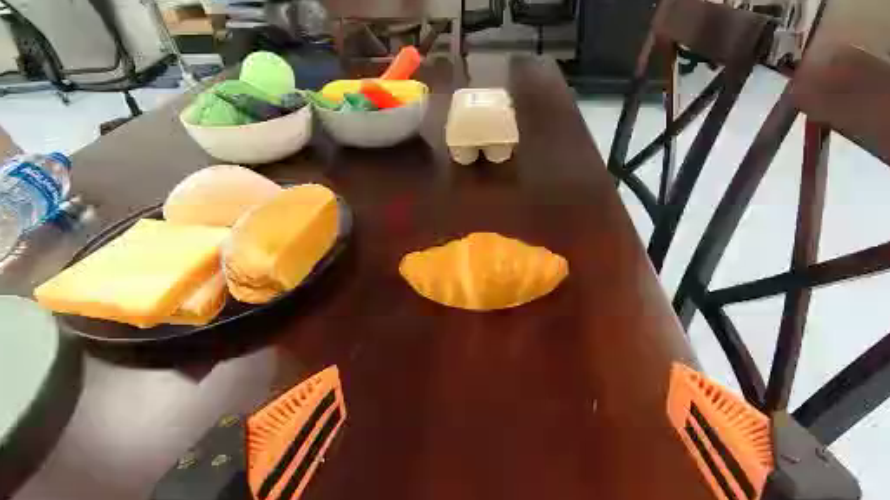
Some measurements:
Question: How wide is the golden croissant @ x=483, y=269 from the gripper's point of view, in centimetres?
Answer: about 6.5 cm

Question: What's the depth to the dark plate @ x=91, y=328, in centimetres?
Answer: about 31.9 cm

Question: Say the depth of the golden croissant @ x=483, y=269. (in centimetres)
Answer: about 33.7 cm

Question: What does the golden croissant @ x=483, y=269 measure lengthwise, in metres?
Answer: about 0.147 m

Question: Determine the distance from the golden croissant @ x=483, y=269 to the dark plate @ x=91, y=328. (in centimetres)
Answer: about 30.9 cm

